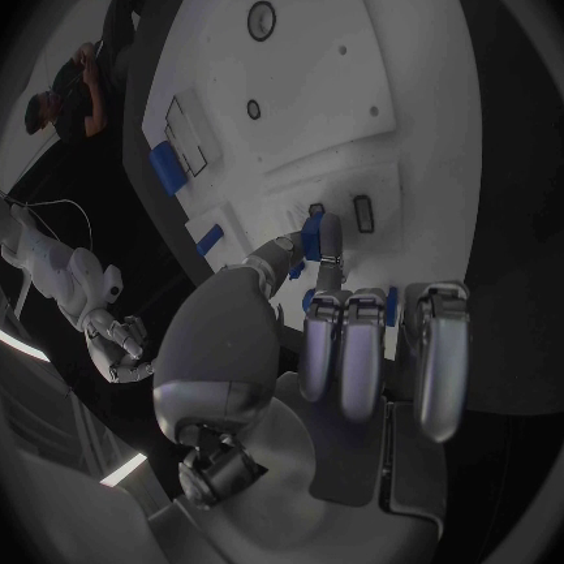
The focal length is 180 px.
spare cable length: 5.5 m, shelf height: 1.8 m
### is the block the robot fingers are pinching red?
no, the block in the fingers is blue.

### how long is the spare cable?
the spare cable is 5.5 m long.

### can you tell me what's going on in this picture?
a robot hand is holding a small piece over a white work surface, with another robot arm and a person off to the left.

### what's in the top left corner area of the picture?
that's a person in a dark short-sleeved top.

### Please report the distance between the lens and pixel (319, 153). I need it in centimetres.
About 10.9cm.

